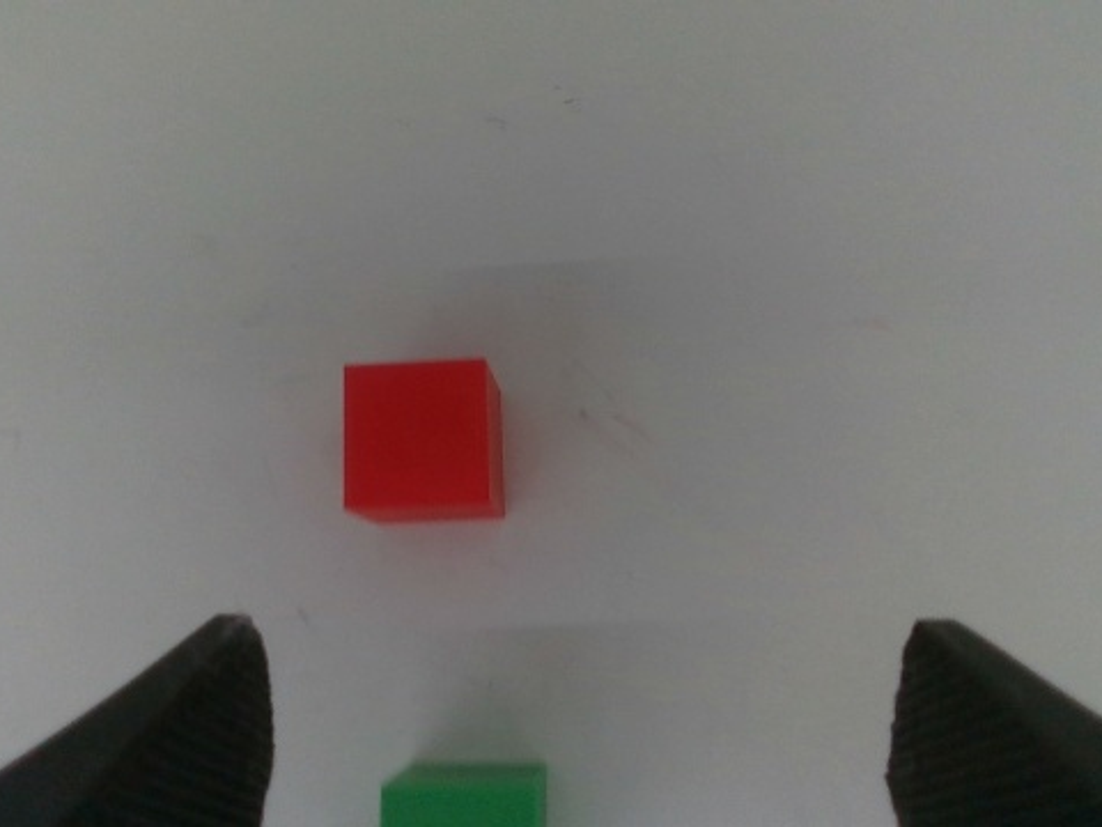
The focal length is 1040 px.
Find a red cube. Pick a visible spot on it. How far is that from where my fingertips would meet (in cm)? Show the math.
Where the fingertips would meet: pixel (584, 690), depth ≈ 11.9 cm
Red cube: pixel (421, 405), depth ≈ 34.4 cm
Ahead = object depth - fingertip depth = 34.4 - 11.9 = 22.5 cm
Right of the fingertips ≈ -4.1 cm
Down from the fingertips ≈ -3.4 cm
Distance = √(ahead² + right² + down²) = √(22.5² + (-4.1)² + (-3.4)²) = 23.1 cm
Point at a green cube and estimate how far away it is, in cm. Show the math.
Position in the image: (437, 793)
Edges: (382, 794), (545, 794)
Span in the image = 545 - 382 = 163 px
Real span ≈ 5.2 cm
Distance = focal length × real span / span in the image = 1040 × 5.2 / 163 = 33.2 cm
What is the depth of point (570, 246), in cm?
41.6
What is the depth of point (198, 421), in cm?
41.2
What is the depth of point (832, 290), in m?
0.406
